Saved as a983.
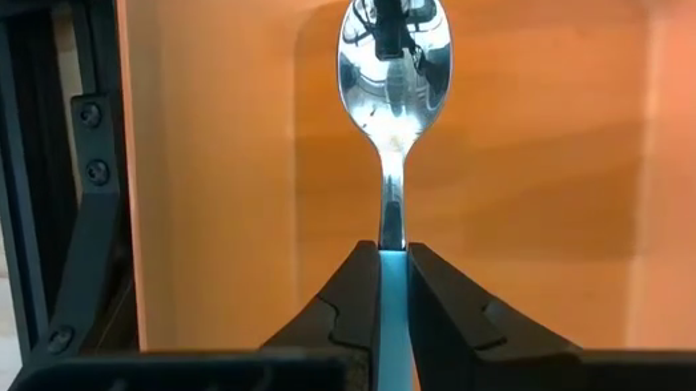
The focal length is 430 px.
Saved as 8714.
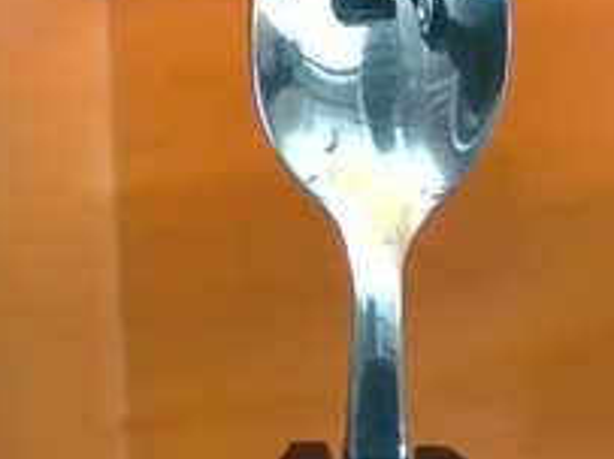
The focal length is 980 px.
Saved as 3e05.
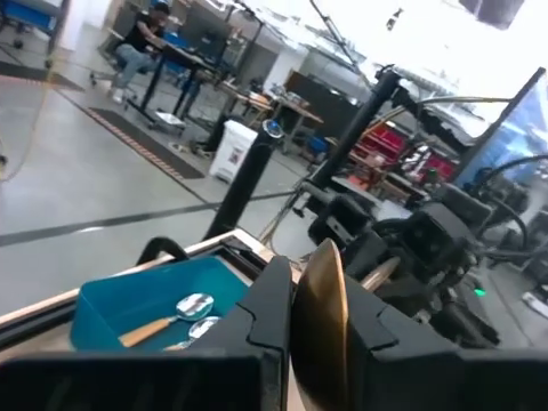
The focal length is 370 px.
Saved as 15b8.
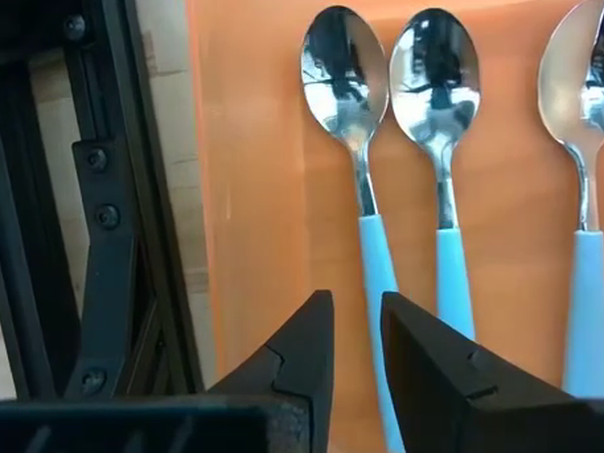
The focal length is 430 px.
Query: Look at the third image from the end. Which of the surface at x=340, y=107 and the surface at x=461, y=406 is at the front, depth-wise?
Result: the surface at x=340, y=107
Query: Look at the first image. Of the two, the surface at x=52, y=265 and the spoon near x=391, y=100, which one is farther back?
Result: the surface at x=52, y=265
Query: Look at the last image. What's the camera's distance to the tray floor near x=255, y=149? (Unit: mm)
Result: 147 millimeters
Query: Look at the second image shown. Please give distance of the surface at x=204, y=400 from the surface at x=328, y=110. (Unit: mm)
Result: 61 millimeters
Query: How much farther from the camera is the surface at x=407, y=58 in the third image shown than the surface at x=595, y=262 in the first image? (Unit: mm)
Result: 4522 millimeters
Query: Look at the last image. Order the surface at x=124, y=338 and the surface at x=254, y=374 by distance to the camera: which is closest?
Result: the surface at x=254, y=374
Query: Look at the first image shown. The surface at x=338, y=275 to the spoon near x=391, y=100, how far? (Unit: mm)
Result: 45 millimeters
